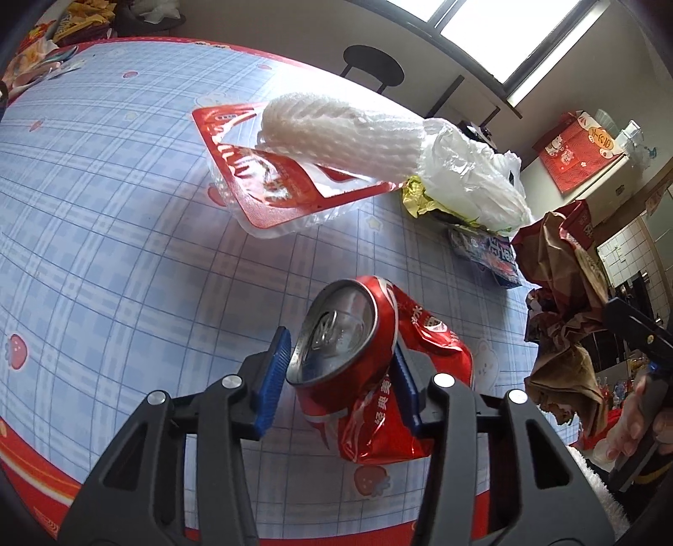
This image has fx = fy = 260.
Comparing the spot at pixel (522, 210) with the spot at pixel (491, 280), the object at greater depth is the spot at pixel (491, 280).
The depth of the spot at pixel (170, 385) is 10cm.
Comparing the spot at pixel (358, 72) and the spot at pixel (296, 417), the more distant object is the spot at pixel (358, 72).
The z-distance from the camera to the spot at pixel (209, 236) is 15cm.
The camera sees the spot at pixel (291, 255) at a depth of 17cm.
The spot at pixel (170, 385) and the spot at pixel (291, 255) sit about 11cm from each other.
